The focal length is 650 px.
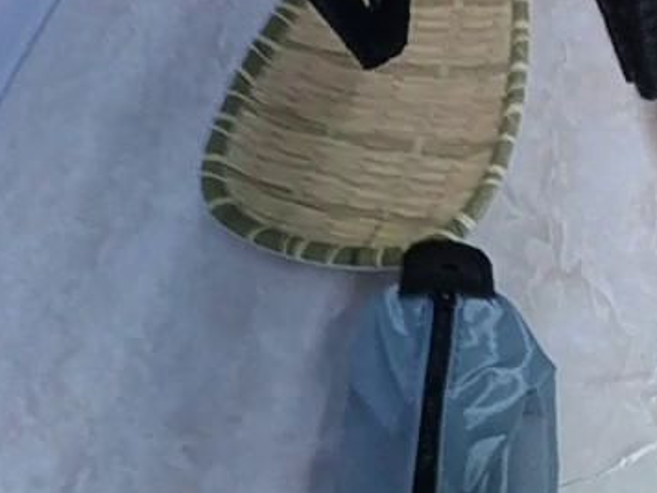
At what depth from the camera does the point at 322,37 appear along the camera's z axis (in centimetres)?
36.7

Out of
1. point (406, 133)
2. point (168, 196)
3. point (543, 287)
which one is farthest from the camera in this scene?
point (168, 196)

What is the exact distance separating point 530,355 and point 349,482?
2.71 inches

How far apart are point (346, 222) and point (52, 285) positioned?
0.220 metres

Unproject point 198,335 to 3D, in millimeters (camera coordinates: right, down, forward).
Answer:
(-71, 49, 353)

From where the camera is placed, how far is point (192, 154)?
405 mm

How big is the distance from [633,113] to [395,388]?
0.201 m

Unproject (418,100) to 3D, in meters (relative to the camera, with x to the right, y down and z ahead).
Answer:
(0.048, -0.077, 0.341)

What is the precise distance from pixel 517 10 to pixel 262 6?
0.194m

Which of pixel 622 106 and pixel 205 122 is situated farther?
pixel 205 122

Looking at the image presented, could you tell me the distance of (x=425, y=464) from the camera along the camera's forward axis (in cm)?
17.4

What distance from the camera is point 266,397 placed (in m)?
0.322

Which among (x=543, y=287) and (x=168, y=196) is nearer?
(x=543, y=287)

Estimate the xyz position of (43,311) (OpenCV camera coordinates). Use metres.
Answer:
(-0.192, 0.044, 0.410)

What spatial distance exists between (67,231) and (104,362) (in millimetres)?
108

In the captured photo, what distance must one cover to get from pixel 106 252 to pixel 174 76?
13.4 centimetres

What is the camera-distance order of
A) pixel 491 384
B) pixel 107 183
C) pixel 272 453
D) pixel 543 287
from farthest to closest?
1. pixel 107 183
2. pixel 272 453
3. pixel 543 287
4. pixel 491 384

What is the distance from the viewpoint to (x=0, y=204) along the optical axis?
0.473 meters

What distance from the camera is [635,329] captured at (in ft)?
0.865

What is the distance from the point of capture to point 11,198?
1.543 ft

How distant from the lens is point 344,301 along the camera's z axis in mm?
325

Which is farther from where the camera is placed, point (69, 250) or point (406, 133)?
point (69, 250)

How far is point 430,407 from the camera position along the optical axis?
0.592 feet
